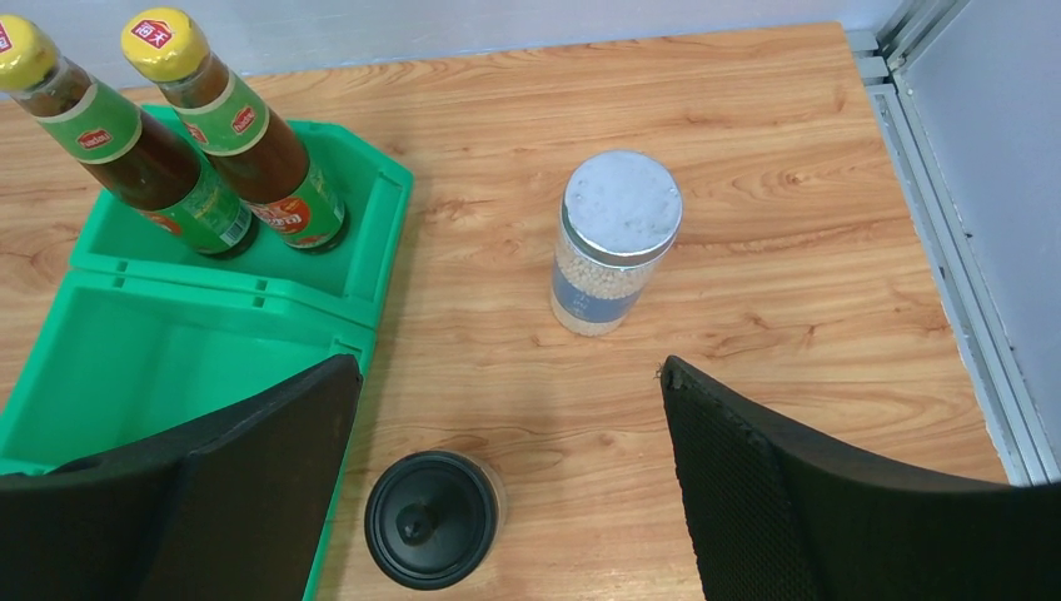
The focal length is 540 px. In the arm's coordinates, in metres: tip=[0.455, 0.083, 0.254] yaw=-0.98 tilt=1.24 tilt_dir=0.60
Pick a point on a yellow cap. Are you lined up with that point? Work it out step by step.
Yellow cap: at (164, 40)
Going straight down, the gripper lands at: (524, 450)
Offset right in the image ≈ -0.154 m
Offset up in the image ≈ 0.151 m
Image right, in the arm's axes = (cos(yaw), sin(yaw)) = (cos(-0.98), sin(-0.98)) = (0.557, -0.830)
Image up, in the arm's axes = (-sin(yaw), cos(yaw)) = (0.830, 0.557)
Move = offset right × image right + offset up × image up = -0.154 × (0.557, -0.830) + 0.151 × (0.830, 0.557) = (0.040, 0.212) m
New position = tip + move = (0.455, 0.083) + (0.040, 0.212) = (0.495, 0.295) m
Length of the move = √(0.040² + 0.212²) = 0.216 m
Lined up (within 0.02 m)? 0.216 ≥ 0.02, so no
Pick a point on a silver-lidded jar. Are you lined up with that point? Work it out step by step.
Silver-lidded jar: at (621, 209)
Going straight down, the gripper lands at: (524, 450)
Offset right in the image ≈ 0.049 m
Offset up in the image ≈ 0.094 m
Image right, in the arm's axes = (cos(yaw), sin(yaw)) = (cos(-0.98), sin(-0.98)) = (0.557, -0.830)
Image up, in the arm's axes = (-sin(yaw), cos(yaw)) = (0.830, 0.557)
Move = offset right × image right + offset up × image up = 0.049 × (0.557, -0.830) + 0.094 × (0.830, 0.557) = (0.105, 0.012) m
New position = tip + move = (0.455, 0.083) + (0.105, 0.012) = (0.560, 0.095) m
Length of the move = √(0.105² + 0.012²) = 0.106 m
Lined up (within 0.02 m)? 0.106 ≥ 0.02, so no
